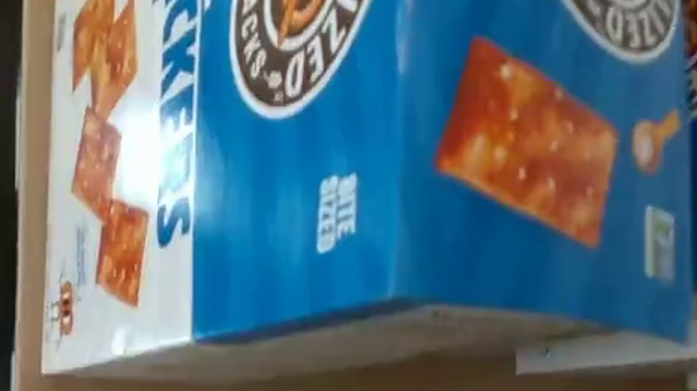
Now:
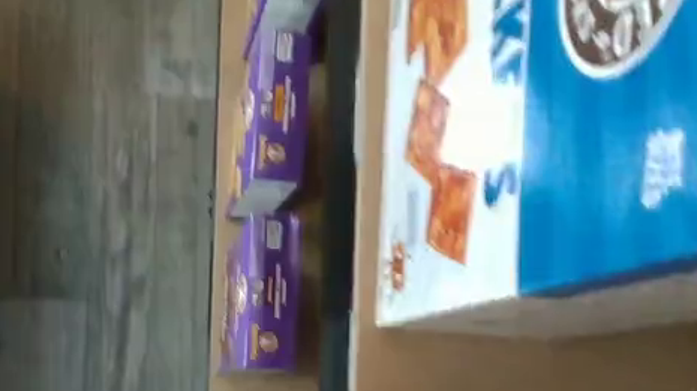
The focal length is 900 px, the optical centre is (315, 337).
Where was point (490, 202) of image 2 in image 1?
[164, 243]
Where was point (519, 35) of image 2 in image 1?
[190, 68]
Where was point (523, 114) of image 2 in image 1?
[196, 151]
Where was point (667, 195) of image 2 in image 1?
[342, 241]
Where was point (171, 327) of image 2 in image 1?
out of view
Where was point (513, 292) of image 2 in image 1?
[188, 339]
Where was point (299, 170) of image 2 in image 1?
out of view
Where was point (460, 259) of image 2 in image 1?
[134, 302]
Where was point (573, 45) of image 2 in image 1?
[245, 83]
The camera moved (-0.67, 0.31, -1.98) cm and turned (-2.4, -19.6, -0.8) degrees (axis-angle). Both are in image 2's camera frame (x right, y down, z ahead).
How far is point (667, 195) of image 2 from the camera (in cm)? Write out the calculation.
Same point in image 1: (342, 241)
Lens distortion: small
Without the rotation = (342, 241) rotated by (2.4, 19.6, 0.8) degrees = (669, 197)
Parallax in x = 669 - 667 = 2 px, too small to triangulate
Depth ~ 16.6 cm
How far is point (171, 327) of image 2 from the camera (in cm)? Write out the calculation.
Same point in image 1: out of view, so can't triangulate
Depth ~ 106.0 cm
